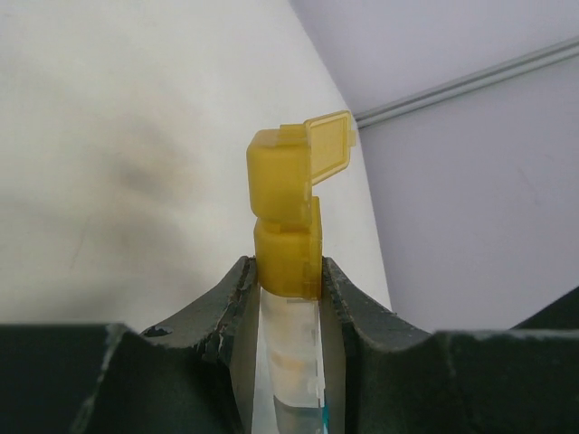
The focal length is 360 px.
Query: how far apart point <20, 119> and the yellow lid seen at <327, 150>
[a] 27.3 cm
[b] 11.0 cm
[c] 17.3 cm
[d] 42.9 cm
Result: b
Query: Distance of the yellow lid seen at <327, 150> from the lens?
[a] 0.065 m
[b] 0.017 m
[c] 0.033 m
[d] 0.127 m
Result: d
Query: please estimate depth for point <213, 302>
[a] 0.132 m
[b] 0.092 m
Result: b
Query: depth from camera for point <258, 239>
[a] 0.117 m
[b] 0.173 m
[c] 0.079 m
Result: a
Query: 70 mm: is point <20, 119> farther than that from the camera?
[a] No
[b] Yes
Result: b
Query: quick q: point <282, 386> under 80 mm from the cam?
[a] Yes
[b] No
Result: b
